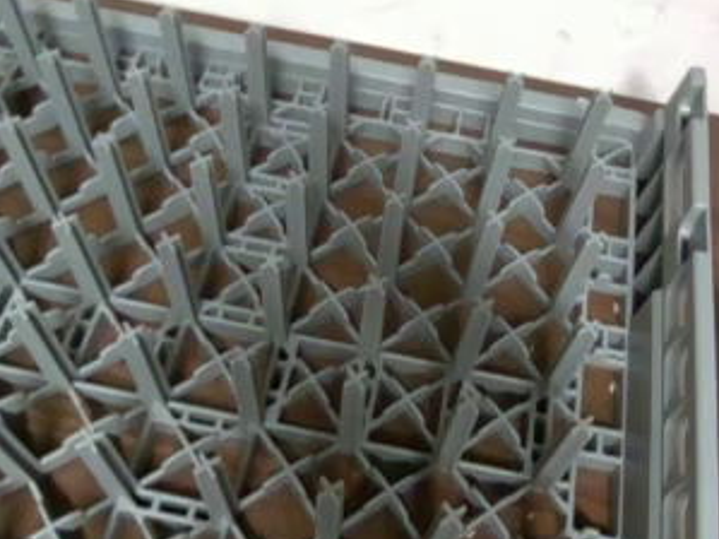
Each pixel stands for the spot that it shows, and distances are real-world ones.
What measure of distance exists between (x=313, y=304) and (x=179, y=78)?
19.4 centimetres

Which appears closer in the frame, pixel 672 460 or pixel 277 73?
pixel 672 460

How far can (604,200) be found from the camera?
525 mm

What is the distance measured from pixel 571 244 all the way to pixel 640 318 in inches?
2.63

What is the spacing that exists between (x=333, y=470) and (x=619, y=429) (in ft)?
0.53

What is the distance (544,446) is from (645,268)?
0.423 feet

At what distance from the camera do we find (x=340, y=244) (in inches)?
19.29

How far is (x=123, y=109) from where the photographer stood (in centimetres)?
54.6

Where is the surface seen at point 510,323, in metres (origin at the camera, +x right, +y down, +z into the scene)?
(0.092, 0.033, 0.467)

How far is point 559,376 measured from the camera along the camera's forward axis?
41.7 centimetres

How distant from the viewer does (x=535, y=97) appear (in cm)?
54.2

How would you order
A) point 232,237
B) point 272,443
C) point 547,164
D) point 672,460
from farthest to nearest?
point 547,164, point 232,237, point 272,443, point 672,460

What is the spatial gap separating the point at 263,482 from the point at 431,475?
0.292ft

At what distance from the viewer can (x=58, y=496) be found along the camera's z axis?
1.310ft

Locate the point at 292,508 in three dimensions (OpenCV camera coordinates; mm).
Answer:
(-35, 124, 401)

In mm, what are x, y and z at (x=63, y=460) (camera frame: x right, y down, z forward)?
(-154, 100, 408)

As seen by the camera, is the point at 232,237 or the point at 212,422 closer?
the point at 212,422

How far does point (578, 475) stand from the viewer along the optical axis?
41.6cm

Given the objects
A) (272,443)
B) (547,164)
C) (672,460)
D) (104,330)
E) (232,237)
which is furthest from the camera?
(547,164)

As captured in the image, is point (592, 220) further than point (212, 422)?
Yes

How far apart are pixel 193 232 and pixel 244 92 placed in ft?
0.41

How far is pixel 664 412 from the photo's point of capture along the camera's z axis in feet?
1.26

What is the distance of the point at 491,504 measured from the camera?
0.41 metres
